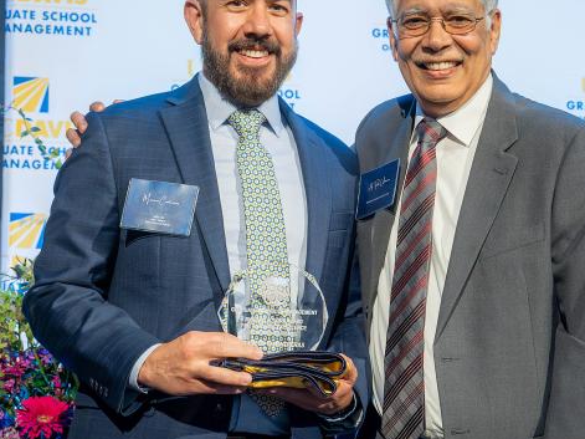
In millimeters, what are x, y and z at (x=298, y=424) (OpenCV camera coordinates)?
(12, 399, 2111)

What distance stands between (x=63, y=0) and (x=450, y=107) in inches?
73.5

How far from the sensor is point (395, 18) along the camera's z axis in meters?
2.44

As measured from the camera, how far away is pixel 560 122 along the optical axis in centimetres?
231

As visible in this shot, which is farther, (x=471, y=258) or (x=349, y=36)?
(x=349, y=36)

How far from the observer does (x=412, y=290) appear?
2259 mm

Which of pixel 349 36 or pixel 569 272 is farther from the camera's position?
pixel 349 36

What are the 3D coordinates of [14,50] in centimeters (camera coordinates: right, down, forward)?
(-97, -59, 370)

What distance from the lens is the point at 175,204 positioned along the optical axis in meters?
2.07

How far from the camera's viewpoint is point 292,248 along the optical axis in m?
2.15

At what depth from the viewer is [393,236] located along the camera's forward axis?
2.37m

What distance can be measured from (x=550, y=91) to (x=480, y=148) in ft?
6.24

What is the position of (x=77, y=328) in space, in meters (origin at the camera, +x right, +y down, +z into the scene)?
(-0.39, 0.20, 1.97)

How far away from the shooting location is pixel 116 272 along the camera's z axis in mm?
2119

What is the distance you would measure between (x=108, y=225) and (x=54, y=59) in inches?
71.3

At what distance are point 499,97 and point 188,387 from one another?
3.33 feet

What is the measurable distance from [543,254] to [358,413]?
19.9 inches

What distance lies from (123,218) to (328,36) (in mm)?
2059

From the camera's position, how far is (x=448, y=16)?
7.70 ft

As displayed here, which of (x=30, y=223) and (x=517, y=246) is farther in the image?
(x=30, y=223)

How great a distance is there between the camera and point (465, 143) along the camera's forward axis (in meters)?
2.38
